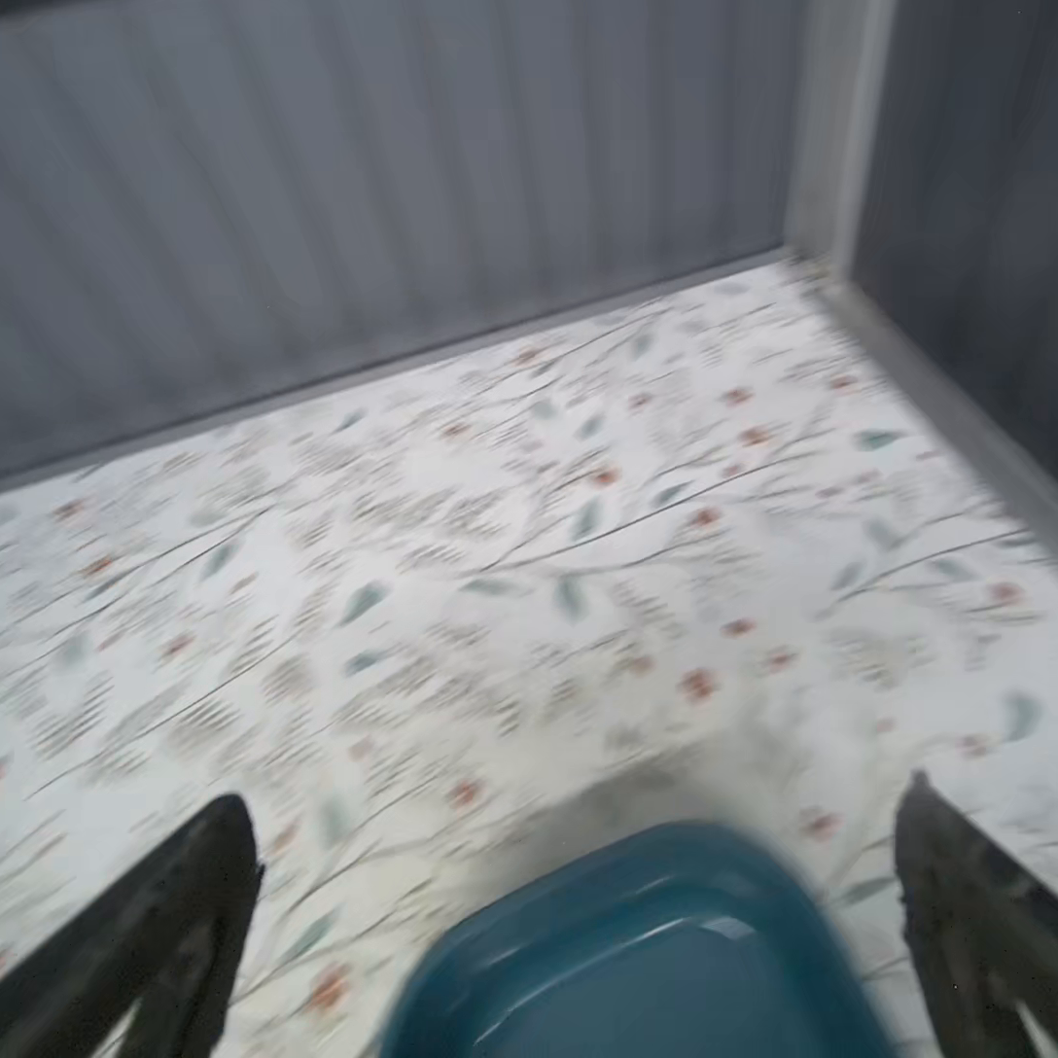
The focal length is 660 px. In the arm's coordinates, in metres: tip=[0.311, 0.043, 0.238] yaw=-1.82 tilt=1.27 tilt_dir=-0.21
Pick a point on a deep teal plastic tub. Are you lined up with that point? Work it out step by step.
Deep teal plastic tub: at (667, 950)
Spot straight below the gripper: (649, 1047)
Offset right in the image ≈ 0.010 m
Offset up in the image ≈ 0.027 m
Image right, in the arm's axes = (cos(yaw), sin(yaw)) = (cos(-1.82), sin(-1.82)) = (-0.247, -0.969)
Image up, in the arm's axes = (-sin(yaw), cos(yaw)) = (0.969, -0.247)
Move = offset right · image right + offset up · image up = 0.010 · (-0.247, -0.969) + 0.027 · (0.969, -0.247) = (0.024, -0.016) m
Target = tip + move = (0.311, 0.043) + (0.024, -0.016) = (0.335, 0.027) m
Length of the move = √(0.024² + (-0.016)²) = 0.029 m
Lined up (within 0.02 m)? 0.029 ≥ 0.02, so no
